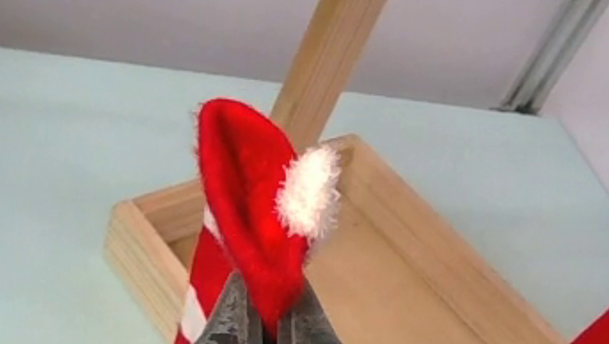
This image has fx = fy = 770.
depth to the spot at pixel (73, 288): 51 cm.
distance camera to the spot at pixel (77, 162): 60 cm.
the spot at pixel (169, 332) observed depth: 50 cm.
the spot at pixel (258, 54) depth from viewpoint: 83 cm.
